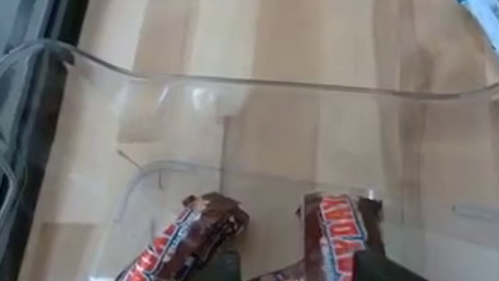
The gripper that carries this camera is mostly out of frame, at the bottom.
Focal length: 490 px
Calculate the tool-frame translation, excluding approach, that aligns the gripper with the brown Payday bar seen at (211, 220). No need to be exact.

It's 3 cm left and 4 cm down in the gripper's frame.

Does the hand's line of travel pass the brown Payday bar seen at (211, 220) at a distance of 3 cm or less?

No

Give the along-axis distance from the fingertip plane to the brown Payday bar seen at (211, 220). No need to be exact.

12 cm ahead.

